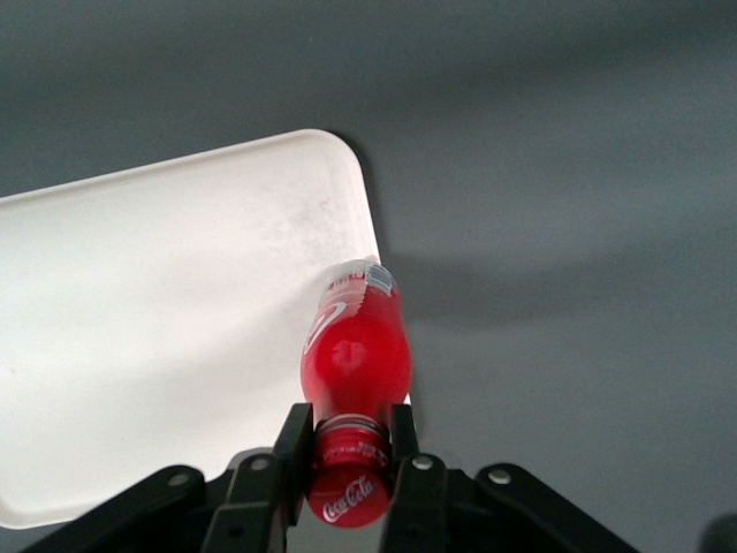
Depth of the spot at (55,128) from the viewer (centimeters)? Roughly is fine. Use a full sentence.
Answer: The spot at (55,128) lies at roughly 30 cm from the camera.
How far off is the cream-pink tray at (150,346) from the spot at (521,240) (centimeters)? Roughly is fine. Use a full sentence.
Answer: The spot at (521,240) and the cream-pink tray at (150,346) sit about 29 cm from each other.
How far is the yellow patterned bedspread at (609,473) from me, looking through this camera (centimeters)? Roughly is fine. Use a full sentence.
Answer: I don't see a yellow patterned bedspread.
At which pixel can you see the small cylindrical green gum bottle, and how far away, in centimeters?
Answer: I can't spot any small cylindrical green gum bottle.
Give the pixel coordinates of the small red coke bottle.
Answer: (355,351)
